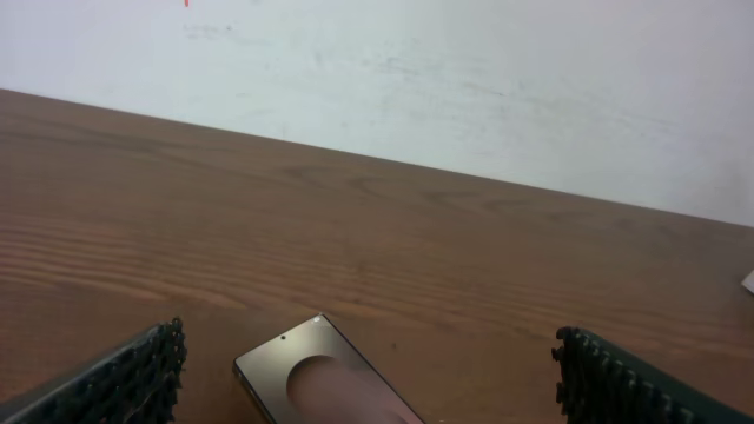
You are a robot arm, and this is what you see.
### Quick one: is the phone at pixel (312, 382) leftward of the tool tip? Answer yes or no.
Yes

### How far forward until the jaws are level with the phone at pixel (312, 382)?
10.8 cm

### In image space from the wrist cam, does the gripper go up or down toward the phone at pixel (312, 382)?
Down

